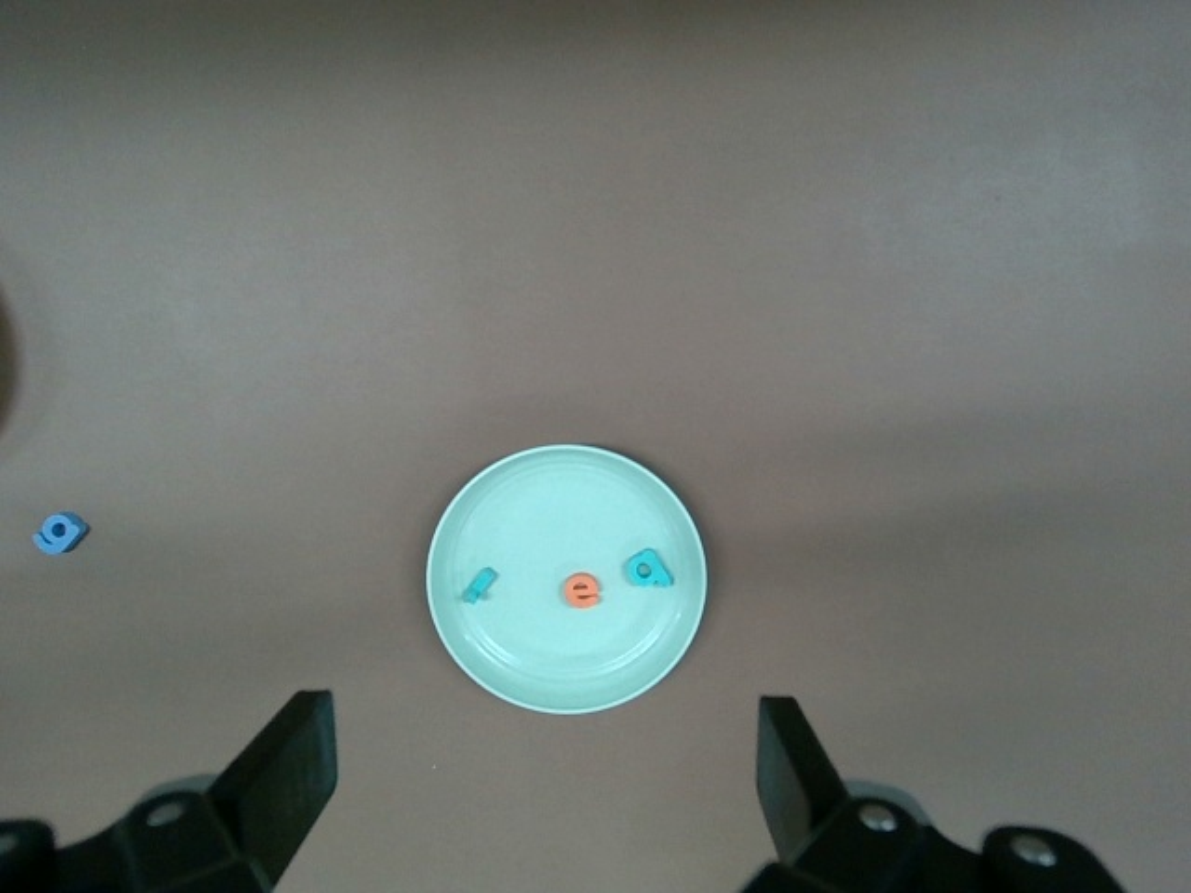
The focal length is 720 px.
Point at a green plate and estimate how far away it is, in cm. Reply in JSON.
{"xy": [551, 512], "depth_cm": 52.3}
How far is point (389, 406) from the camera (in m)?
0.52
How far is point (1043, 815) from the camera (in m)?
0.56
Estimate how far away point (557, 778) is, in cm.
56.0
